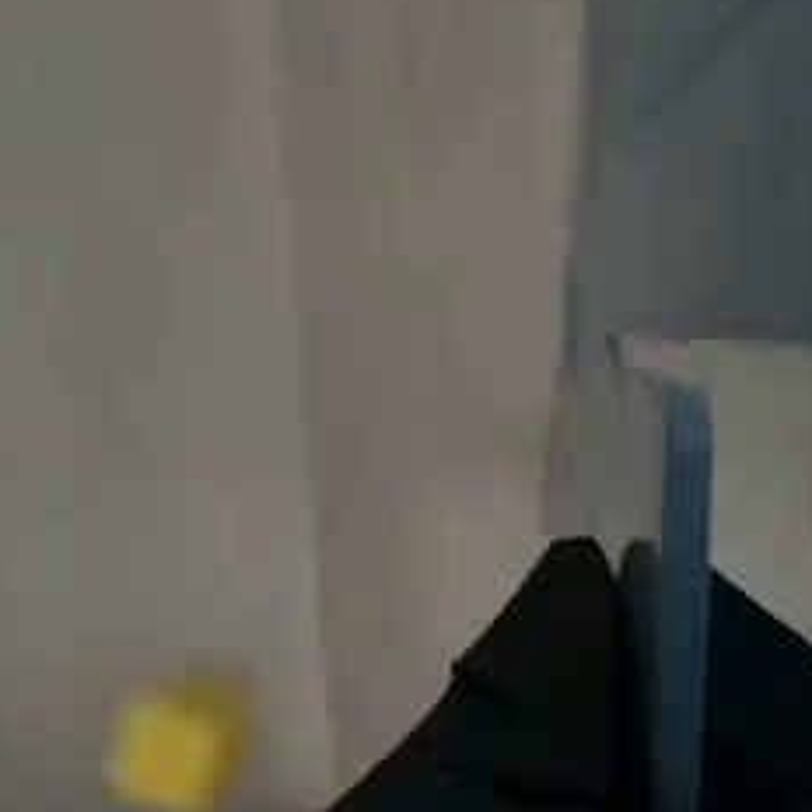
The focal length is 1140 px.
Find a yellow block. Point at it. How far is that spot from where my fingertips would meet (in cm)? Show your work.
Where the fingertips would meet: pixel (613, 580), depth ≈ 10.9 cm
Yellow block: pixel (187, 726), depth ≈ 34.0 cm
Forward = object depth - fingertip depth = 34.0 - 10.9 = 23.1 cm
Right of the fingertips ≈ -10.6 cm
Down from the fingertips ≈ 8.4 cm
Straight-line distance = sqrt(forward^2 + right^2 + down^2) = sqrt(23.1^2 + (-10.6)^2 + 8.4^2) = 26.8 cm
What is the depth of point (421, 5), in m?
0.364
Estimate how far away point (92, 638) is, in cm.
36.7
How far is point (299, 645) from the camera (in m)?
0.362
